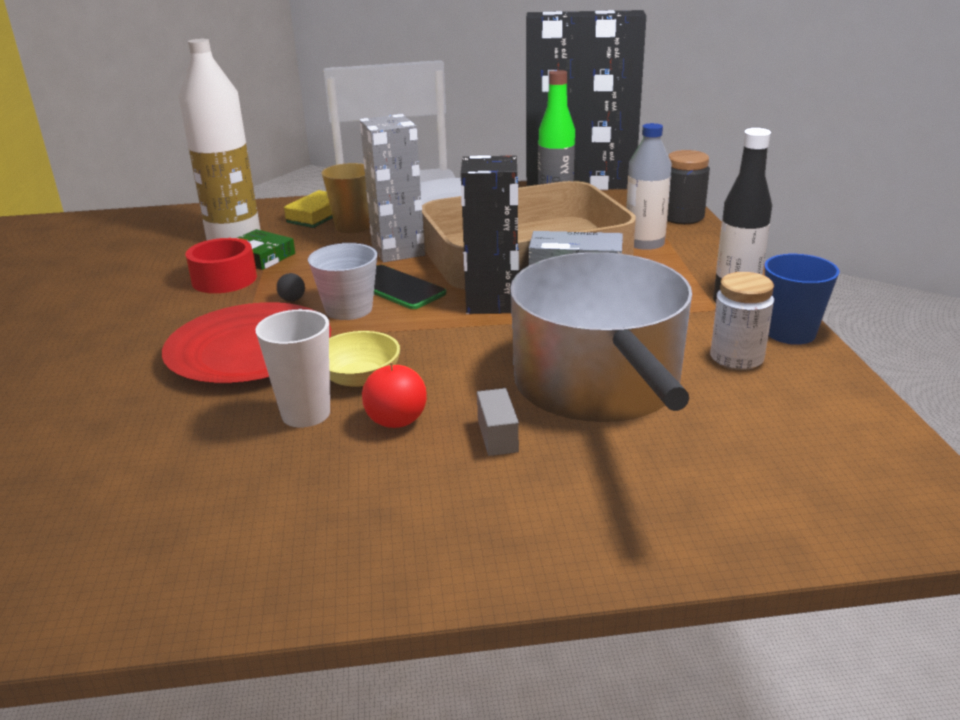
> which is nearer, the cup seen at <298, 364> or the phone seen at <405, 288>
The cup
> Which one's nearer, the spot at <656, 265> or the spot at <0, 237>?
The spot at <656, 265>
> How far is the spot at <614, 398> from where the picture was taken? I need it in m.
Approximately 0.93 meters
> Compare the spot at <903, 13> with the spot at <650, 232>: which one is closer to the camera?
The spot at <650, 232>
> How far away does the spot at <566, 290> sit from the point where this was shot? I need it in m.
Approximately 1.07 meters
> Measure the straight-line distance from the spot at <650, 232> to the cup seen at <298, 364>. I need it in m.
Approximately 0.65 meters
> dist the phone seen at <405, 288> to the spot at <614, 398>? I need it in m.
Approximately 0.42 meters
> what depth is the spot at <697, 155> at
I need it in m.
Approximately 1.41 meters
